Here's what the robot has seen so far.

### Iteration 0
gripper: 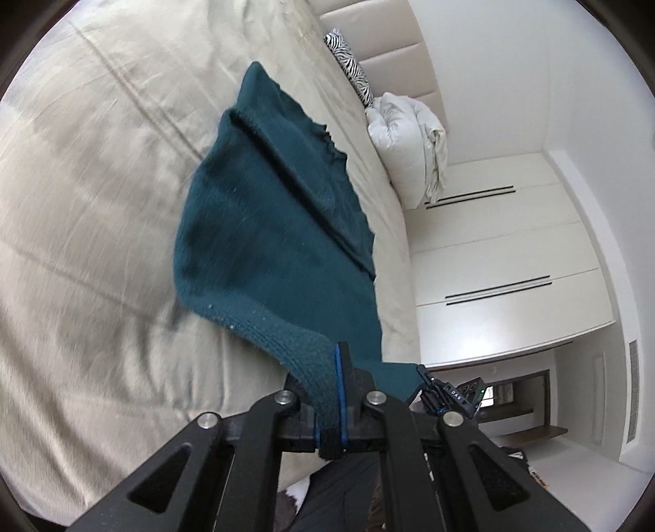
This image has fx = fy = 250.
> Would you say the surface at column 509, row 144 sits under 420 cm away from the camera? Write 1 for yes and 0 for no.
1
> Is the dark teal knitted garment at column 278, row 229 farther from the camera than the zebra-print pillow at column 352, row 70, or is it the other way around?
The zebra-print pillow
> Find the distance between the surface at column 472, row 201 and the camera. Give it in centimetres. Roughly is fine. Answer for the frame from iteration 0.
213 cm

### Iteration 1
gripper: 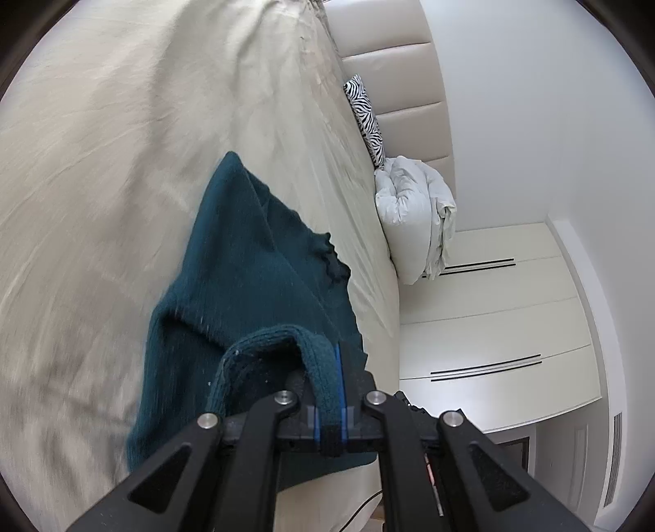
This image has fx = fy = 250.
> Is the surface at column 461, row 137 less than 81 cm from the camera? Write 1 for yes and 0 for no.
0
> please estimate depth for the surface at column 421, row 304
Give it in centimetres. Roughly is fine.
221 cm

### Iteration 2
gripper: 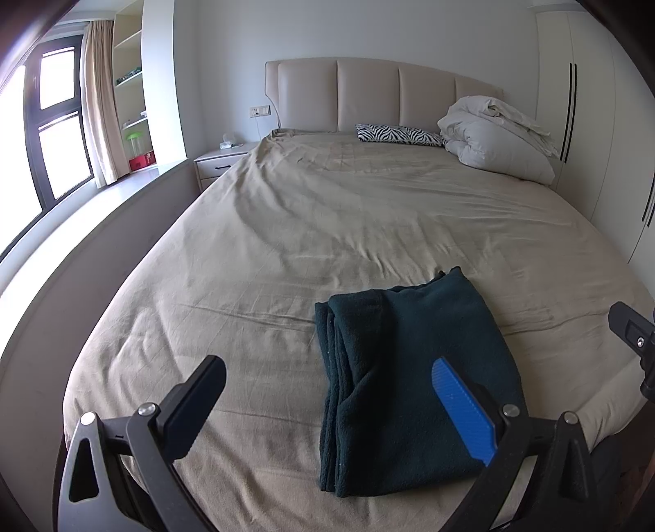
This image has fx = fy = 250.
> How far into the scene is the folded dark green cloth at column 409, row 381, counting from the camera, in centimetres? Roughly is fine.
25 cm
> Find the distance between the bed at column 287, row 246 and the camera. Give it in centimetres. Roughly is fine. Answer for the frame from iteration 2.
50 cm
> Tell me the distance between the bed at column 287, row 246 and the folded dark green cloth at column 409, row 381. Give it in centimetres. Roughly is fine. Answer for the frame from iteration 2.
35 cm
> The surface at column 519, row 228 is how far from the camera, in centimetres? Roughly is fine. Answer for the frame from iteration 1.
223 cm
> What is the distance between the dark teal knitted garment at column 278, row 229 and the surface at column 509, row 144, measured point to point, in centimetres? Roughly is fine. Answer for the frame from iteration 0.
303 cm
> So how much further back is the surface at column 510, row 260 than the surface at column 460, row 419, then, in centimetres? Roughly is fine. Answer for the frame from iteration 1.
202 cm
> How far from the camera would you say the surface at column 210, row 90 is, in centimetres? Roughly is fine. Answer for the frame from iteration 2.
204 cm
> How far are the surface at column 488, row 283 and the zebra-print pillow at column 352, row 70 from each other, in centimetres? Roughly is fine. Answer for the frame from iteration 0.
188 cm
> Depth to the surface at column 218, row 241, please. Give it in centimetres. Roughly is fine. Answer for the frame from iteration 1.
18 cm
